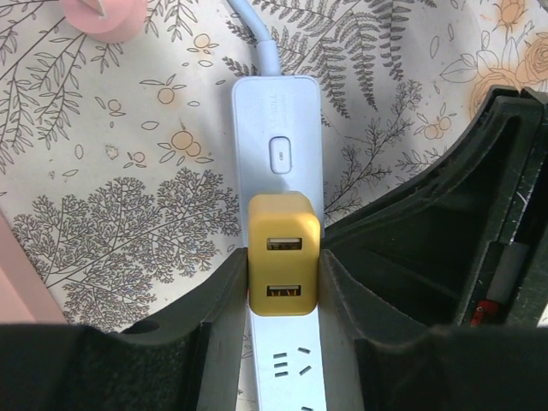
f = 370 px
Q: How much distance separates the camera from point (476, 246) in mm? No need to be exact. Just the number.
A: 134
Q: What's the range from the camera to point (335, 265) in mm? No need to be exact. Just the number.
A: 120
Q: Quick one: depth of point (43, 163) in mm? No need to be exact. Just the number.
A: 193
